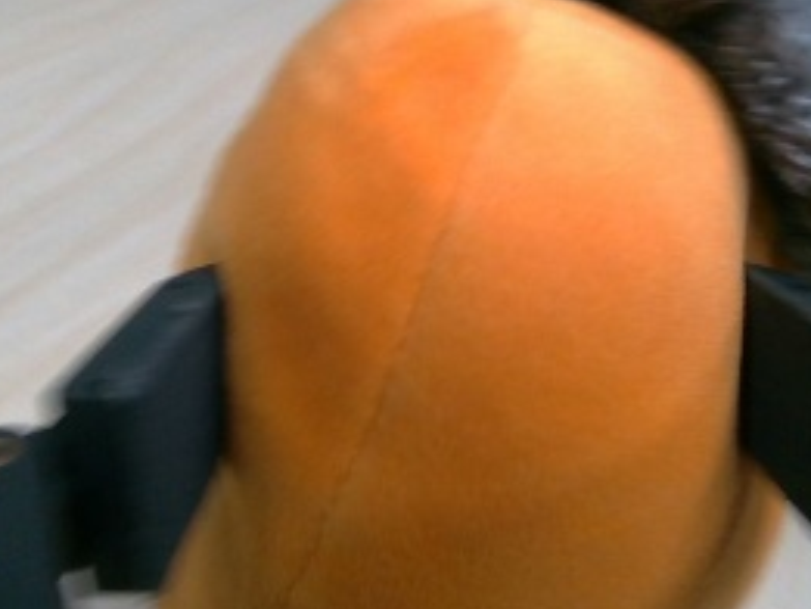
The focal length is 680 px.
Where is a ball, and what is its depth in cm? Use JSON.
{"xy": [492, 306], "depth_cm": 7.4}
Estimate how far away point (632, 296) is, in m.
0.075
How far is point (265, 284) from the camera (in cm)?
8.4
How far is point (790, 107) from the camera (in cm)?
9.8
